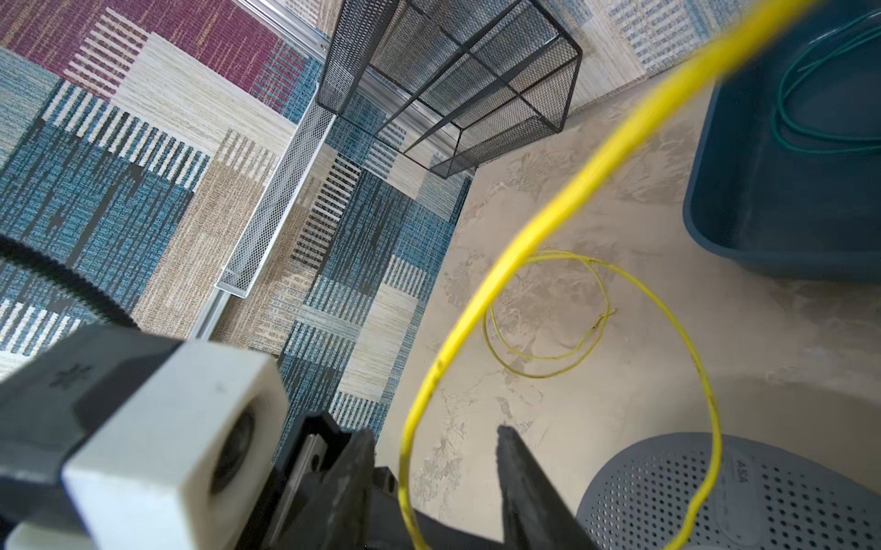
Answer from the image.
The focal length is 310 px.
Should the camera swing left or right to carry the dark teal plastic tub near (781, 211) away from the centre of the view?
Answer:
left
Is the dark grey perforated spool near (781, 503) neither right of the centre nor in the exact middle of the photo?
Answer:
no
